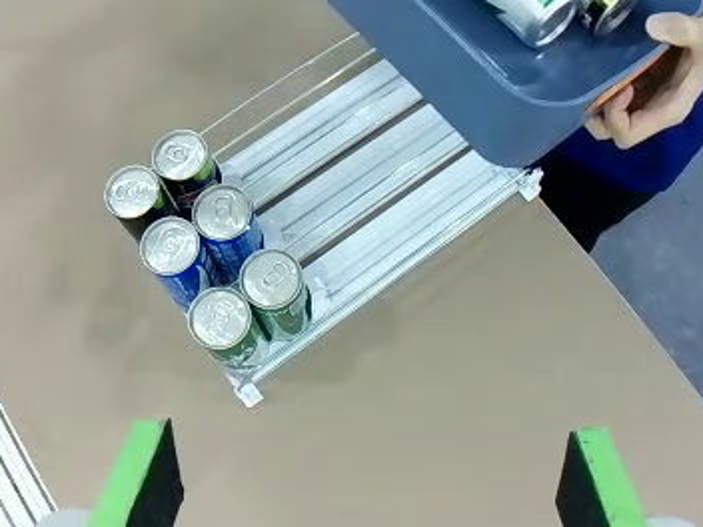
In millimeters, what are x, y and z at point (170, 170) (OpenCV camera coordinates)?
(-162, -83, 627)

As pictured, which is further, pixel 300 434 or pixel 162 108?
pixel 162 108

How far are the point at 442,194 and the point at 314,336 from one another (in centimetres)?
20.0

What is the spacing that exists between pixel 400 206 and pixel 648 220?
1197 mm

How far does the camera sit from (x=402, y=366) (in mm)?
697

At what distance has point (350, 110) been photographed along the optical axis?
0.782m

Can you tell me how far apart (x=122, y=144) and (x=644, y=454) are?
65.2 centimetres

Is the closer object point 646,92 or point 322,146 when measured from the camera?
point 646,92

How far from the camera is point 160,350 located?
0.706 metres

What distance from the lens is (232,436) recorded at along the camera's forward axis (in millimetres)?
679

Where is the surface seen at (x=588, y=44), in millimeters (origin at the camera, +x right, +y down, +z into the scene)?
(177, -163, 500)

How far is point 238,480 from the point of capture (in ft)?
2.184

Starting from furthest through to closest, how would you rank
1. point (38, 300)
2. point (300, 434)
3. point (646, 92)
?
point (38, 300), point (300, 434), point (646, 92)

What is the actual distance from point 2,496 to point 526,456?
24.16 inches

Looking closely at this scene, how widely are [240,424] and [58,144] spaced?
386mm

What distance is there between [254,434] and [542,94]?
16.22 inches

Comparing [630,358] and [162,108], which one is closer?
[630,358]

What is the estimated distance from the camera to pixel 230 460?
67.1 centimetres

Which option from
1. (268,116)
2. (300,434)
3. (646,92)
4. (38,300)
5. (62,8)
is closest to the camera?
(646,92)

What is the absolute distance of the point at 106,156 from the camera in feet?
2.541

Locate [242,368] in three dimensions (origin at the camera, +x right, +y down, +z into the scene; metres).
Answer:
(-0.104, 0.101, 0.681)

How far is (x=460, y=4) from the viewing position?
511 mm

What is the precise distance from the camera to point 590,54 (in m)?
0.498
